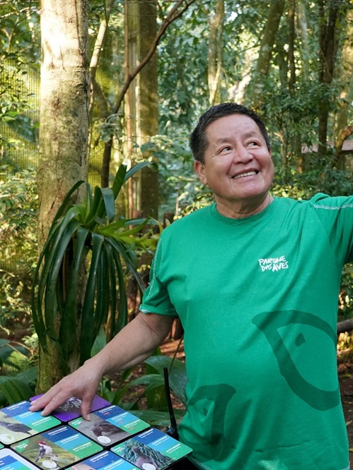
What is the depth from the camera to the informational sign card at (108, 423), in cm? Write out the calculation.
Edges: (68, 422), (149, 427)
True size across the line of sight ≈ 17.4 cm
Size in the image = √((149 - 68)² + (427 - 422)²) = 81 px
Focal length ≈ 660 px
Distance from the camera = focal length · true size / size in the image = 660 · 17.4 / 81 = 141.8 cm
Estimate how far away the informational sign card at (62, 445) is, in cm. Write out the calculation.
Edges: (10, 445), (102, 449)
True size across the line of sight ≈ 18.0 cm
Size in the image = √((102 - 10)² + (449 - 445)²) = 92 px
Distance from the camera = focal length · true size / size in the image = 660 · 18.0 / 92 = 129.1 cm
